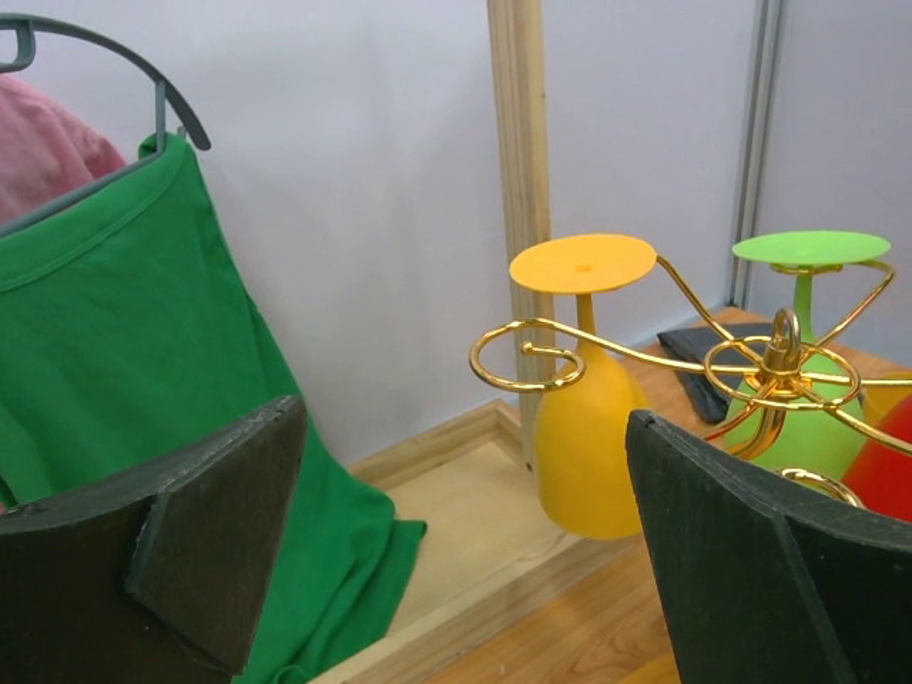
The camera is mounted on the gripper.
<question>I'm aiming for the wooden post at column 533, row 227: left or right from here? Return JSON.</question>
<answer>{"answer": "right"}</answer>
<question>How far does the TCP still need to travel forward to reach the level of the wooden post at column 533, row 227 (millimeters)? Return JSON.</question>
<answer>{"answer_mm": 294}</answer>
